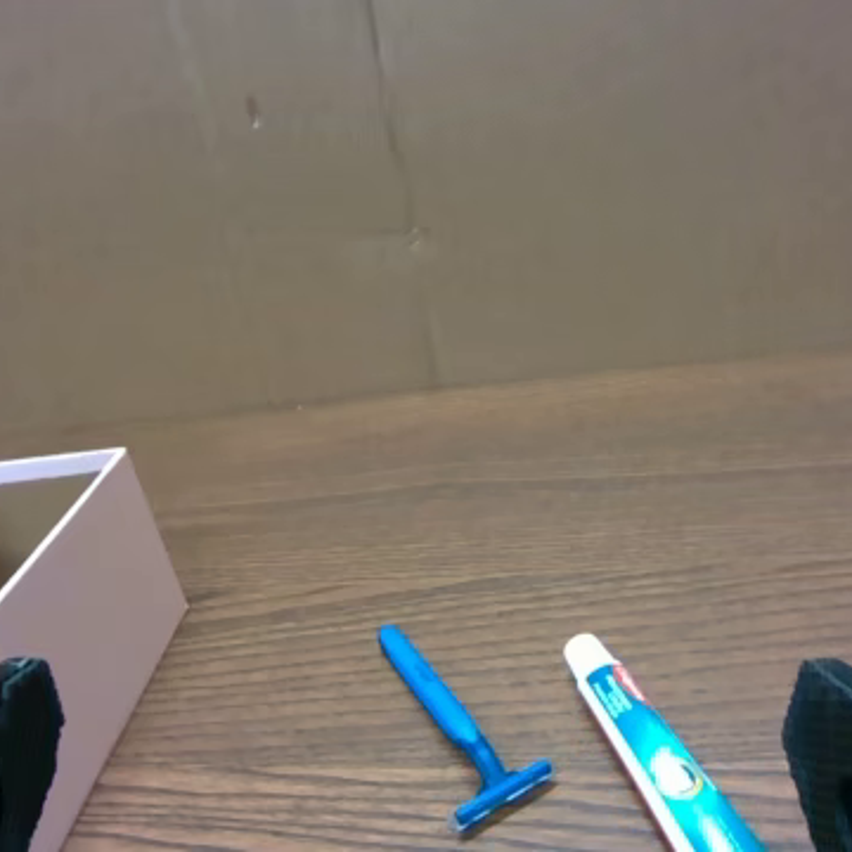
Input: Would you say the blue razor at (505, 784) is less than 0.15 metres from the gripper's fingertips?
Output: No
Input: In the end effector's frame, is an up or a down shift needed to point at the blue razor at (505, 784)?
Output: Down
